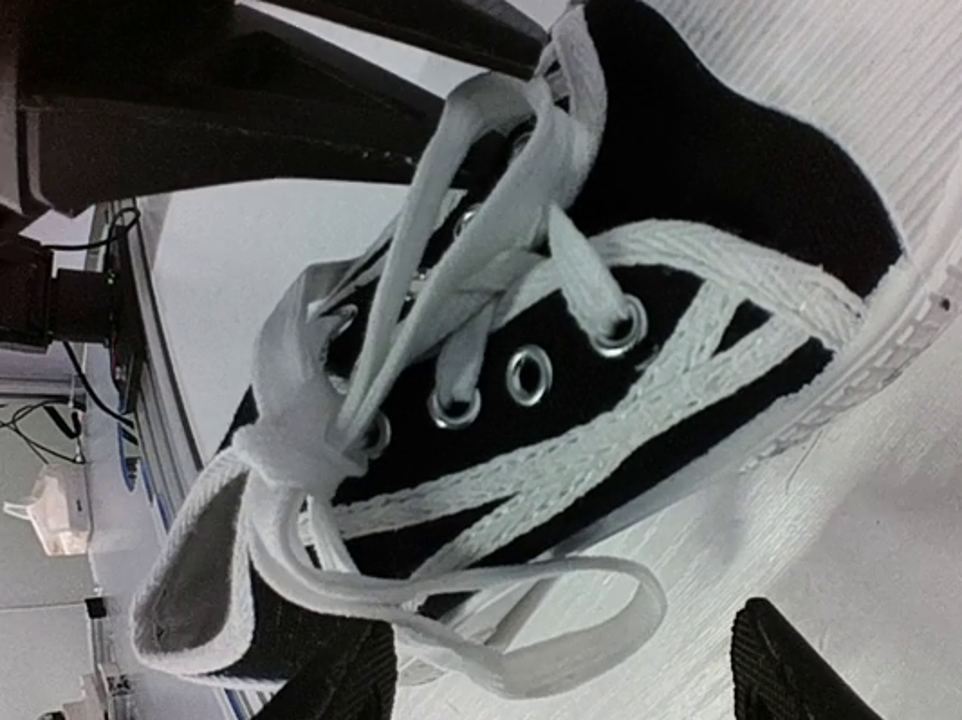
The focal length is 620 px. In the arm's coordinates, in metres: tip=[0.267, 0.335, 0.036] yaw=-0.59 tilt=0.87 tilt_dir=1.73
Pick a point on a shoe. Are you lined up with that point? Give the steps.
Shoe: at (780, 136)
Spot straight below the gripper: (691, 571)
Offset right in the image ≈ 0.038 m
Offset up in the image ≈ 0.072 m
Image right, in the arm's axes = (cos(yaw), sin(yaw)) = (cos(-0.59), sin(-0.59)) = (0.831, -0.556)
Image up, in the arm's axes = (-sin(yaw), cos(yaw)) = (0.556, 0.831)
Move = offset right × image right + offset up × image up = 0.038 × (0.831, -0.556) + 0.072 × (0.556, 0.831) = (0.072, 0.039) m
Goal = tip + move = (0.267, 0.335) + (0.072, 0.039) = (0.339, 0.374) m
Length of the move = √(0.072² + 0.039²) = 0.082 m
Lined up (within 0.02 m)? 0.082 ≥ 0.02, so no
